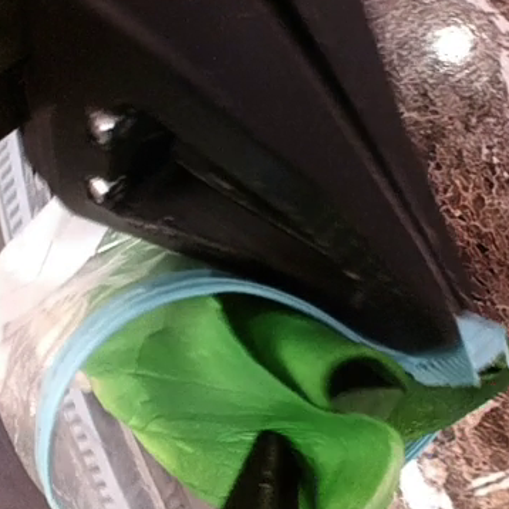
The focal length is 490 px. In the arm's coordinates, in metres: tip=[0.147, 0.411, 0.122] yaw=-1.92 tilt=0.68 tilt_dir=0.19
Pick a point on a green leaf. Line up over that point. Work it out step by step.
Green leaf: at (229, 388)
Going straight down, the gripper lands at: (405, 358)
Offset right in the image ≈ -0.012 m
Offset up in the image ≈ 0.015 m (as if seen from straight overhead; perspective puts the point's pixel below the landing spot)
Image right, in the arm's axes = (cos(yaw), sin(yaw)) = (cos(-1.92), sin(-1.92)) = (-0.342, -0.940)
Image up, in the arm's axes = (-sin(yaw), cos(yaw)) = (0.940, -0.342)
Move = offset right × image right + offset up × image up = -0.012 × (-0.342, -0.940) + 0.015 × (0.940, -0.342) = (0.018, 0.006) m
Goal = tip + move = (0.147, 0.411) + (0.018, 0.006) = (0.165, 0.417) m
Distance to move = √(0.018² + 0.006²) = 0.019 m
Lined up already (within 0.02 m)? 0.019 < 0.02, so yes
